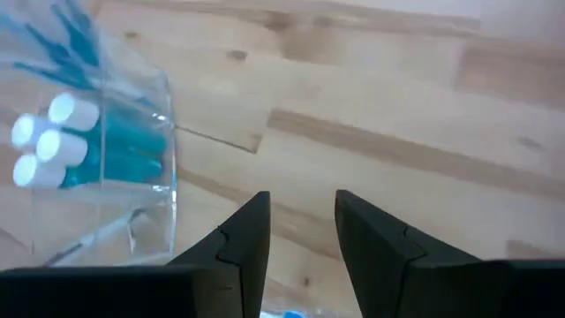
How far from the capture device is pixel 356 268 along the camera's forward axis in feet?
0.284

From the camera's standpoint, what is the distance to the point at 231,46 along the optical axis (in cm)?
27.5

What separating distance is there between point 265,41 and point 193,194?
0.154 m

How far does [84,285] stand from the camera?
33 mm

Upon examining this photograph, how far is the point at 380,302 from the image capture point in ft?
0.236

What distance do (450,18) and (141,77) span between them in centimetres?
29.0

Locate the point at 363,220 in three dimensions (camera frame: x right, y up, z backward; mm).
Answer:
(23, -18, -79)

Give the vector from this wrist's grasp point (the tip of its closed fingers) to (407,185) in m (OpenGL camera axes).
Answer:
(0.079, -0.001, -0.094)

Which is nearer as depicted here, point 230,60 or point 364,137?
point 364,137

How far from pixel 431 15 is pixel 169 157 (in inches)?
9.97

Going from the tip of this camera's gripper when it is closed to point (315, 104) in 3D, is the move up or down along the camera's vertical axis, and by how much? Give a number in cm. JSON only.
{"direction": "up", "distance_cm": 6.2}

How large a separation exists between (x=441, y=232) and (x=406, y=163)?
0.051m

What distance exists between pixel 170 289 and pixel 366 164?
0.648ft

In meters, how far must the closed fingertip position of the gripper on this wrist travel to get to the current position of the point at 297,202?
0.118

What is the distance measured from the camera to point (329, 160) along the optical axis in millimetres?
224

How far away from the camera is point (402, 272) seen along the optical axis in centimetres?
6.1

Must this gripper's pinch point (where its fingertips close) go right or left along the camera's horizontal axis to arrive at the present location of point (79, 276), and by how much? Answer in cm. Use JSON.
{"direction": "left", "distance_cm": 3.4}

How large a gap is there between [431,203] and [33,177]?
0.268m

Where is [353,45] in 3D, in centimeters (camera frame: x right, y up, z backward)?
(6.0, 9.2, -23.6)

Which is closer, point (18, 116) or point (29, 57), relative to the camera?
point (29, 57)

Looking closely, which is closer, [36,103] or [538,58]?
[538,58]

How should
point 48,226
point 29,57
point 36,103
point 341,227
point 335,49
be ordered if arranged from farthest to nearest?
point 36,103
point 48,226
point 335,49
point 29,57
point 341,227

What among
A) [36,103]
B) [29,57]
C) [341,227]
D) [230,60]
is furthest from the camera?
[36,103]

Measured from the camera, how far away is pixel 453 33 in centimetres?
21.2

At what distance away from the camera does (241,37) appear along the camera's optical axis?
0.274m

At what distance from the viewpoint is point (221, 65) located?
0.275m

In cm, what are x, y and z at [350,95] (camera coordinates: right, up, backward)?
(5.5, 4.9, -22.9)
